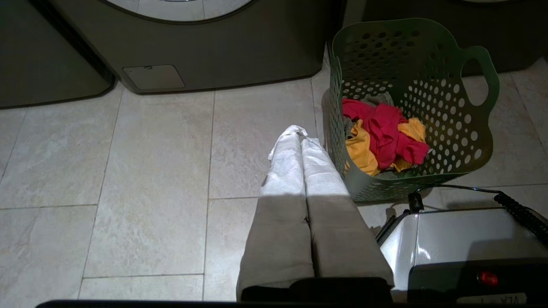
Operator: Which is the more faraway one, the basket @ <428, 85> or the spot at pixel <264, 49>? Use a full sentence.
Robot: Of the basket @ <428, 85> and the spot at pixel <264, 49>, the one sitting further away is the spot at pixel <264, 49>.
Operator: Say the depth of the spot at pixel <508, 40>. I need it in m. Tell me briefly.
Robot: The spot at pixel <508, 40> sits 0.769m from the camera.
Operator: Measure how far the spot at pixel <151, 69> and the basket @ <428, 85> are from each other. I need it in m. Use a full sentence.
Robot: distance from the spot at pixel <151, 69> to the basket @ <428, 85> is roughly 0.763m
